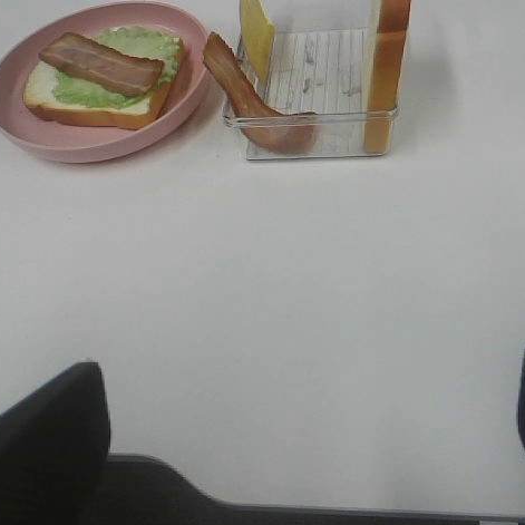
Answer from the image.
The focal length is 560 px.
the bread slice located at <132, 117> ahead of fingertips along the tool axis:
380 mm.
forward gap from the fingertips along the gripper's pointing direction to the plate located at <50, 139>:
393 mm.
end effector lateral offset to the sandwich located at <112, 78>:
160 mm to the left.
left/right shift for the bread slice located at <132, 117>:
137 mm to the left.
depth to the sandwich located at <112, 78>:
491 mm.
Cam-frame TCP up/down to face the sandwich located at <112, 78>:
Up.
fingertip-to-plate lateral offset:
213 mm to the left.
